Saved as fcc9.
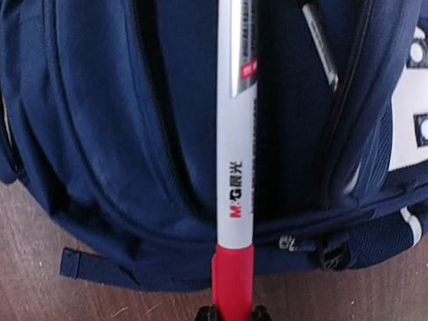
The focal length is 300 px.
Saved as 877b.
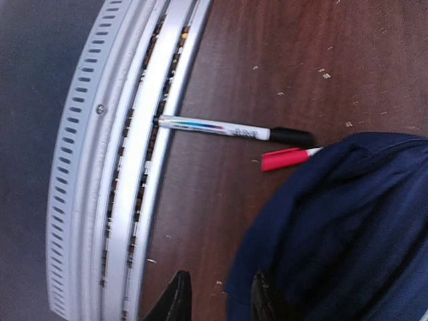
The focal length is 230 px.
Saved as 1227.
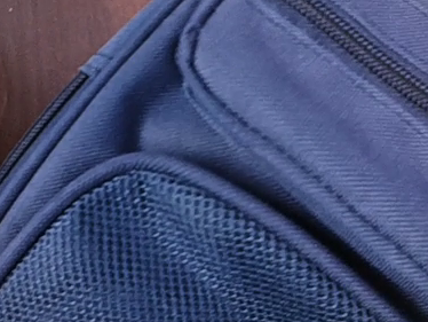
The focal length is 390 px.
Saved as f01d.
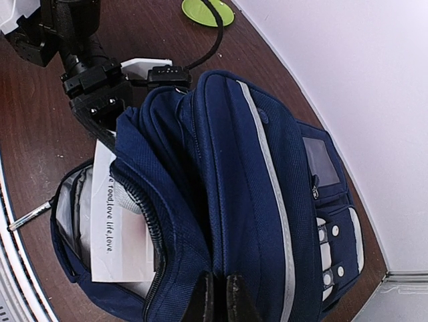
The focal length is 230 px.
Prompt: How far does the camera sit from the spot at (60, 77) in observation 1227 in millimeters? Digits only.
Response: 262

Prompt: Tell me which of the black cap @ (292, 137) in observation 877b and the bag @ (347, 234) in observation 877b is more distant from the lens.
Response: black cap

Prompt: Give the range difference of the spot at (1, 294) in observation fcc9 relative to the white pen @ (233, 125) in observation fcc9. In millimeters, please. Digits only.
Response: 126

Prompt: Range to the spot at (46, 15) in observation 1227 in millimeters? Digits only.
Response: 285

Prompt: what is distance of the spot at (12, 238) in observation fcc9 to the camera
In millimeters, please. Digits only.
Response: 206

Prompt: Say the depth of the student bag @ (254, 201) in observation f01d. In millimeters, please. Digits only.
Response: 120

